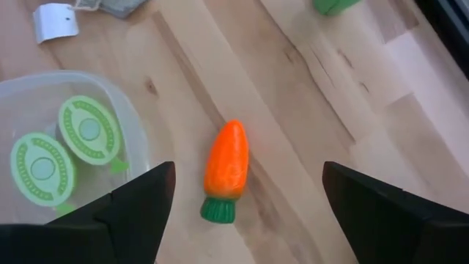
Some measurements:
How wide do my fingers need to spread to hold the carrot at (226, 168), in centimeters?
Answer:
About 4.0 centimeters, judging by the image.
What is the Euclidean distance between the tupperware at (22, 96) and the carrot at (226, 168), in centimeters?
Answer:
It's about 19.3 centimeters.
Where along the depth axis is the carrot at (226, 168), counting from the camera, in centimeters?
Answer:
Around 22.1 centimeters.
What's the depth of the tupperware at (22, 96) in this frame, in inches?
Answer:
Approximately 8.4 inches.
